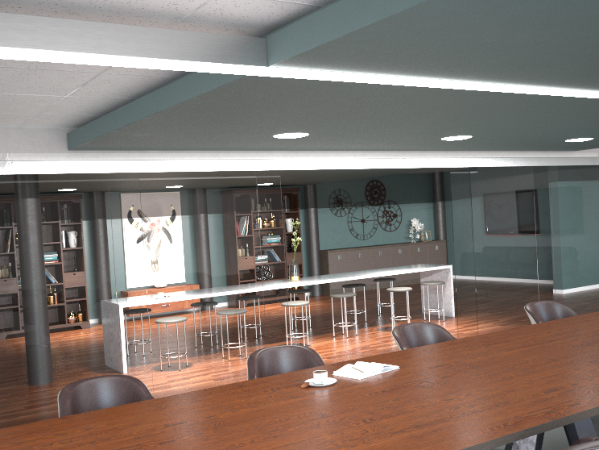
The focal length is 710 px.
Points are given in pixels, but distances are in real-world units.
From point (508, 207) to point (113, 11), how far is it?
6.06m

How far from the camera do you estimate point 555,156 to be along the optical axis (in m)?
8.03

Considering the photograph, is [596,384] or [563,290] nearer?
[596,384]

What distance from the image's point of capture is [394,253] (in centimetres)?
1389

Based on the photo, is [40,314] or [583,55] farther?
[40,314]

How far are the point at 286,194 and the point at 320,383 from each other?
9.86m

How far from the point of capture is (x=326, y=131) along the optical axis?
4.89 metres

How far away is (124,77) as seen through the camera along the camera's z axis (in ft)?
11.6

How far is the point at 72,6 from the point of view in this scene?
92.7 inches

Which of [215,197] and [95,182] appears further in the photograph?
[215,197]

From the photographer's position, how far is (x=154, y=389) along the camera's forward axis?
219 inches

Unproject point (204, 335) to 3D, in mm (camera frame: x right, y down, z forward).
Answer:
(-774, 900, 5790)

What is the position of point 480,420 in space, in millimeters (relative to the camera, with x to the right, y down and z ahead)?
(641, 693, 2510)

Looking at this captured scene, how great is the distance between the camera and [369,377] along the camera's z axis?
3.28 m

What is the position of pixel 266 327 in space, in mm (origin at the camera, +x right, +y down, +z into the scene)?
(-279, 875, 6115)

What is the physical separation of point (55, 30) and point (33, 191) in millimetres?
3064

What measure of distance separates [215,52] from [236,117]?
4.54 feet

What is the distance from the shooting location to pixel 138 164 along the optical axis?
18.1 feet

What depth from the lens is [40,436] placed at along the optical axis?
8.69ft

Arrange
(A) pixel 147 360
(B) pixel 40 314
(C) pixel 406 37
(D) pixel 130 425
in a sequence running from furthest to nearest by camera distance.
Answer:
(A) pixel 147 360 > (B) pixel 40 314 > (D) pixel 130 425 > (C) pixel 406 37

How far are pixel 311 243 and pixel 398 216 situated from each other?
231 centimetres

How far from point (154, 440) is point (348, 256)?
10.9m

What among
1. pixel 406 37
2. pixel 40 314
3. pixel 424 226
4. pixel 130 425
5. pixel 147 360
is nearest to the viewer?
pixel 406 37
